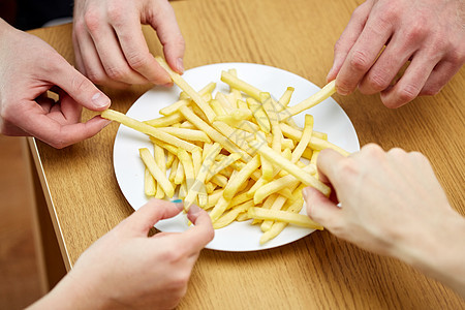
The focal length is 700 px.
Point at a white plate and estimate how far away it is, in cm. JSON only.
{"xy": [198, 80], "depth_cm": 79.7}
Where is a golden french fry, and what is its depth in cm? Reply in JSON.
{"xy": [147, 129], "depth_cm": 71.3}
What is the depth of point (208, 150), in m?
0.716
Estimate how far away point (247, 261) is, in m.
0.687
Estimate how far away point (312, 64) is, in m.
0.845
